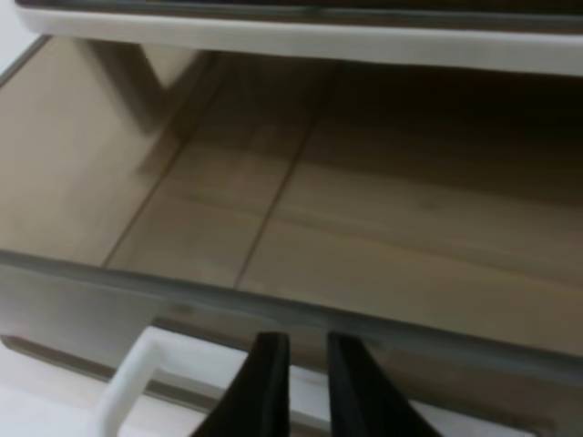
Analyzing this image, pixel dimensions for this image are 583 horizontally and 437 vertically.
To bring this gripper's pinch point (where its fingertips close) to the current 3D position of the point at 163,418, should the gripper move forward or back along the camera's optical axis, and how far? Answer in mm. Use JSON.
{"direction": "forward", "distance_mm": 84}

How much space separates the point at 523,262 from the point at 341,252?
0.07 metres

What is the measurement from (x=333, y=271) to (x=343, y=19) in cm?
10.9

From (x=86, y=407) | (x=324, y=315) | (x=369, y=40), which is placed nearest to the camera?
(x=324, y=315)

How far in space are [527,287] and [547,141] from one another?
7.5 centimetres

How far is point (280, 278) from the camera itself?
0.764 feet

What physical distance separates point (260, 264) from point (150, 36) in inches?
4.03

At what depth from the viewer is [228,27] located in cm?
16.8

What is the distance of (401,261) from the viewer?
0.746 feet

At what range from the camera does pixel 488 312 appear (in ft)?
0.68

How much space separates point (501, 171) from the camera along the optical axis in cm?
24.4

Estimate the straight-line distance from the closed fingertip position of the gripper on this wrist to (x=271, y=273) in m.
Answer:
0.12

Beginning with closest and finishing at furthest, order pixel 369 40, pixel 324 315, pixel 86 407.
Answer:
pixel 324 315 → pixel 369 40 → pixel 86 407

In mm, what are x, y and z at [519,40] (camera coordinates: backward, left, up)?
(-137, -55, 44)

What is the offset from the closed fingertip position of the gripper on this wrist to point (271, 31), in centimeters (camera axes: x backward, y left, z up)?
(-4.3, 0.9, 8.5)

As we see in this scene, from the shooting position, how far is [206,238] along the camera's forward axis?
25.2 cm

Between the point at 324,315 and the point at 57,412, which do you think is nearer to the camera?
the point at 324,315

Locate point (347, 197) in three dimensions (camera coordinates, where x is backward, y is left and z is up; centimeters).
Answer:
(-25.2, -2.4, 1.0)

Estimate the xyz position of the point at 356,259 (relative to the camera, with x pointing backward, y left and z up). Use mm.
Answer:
(-232, -26, -16)

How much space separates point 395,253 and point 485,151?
67 mm

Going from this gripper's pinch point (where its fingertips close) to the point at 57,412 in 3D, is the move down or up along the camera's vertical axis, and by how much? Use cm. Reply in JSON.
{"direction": "down", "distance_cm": 4.3}

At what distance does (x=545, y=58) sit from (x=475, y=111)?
0.13m

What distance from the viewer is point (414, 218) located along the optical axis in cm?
23.8

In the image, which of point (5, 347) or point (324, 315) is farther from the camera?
point (5, 347)

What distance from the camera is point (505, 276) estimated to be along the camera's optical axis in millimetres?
215

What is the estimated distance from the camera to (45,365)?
225mm

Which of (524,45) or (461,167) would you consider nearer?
(524,45)
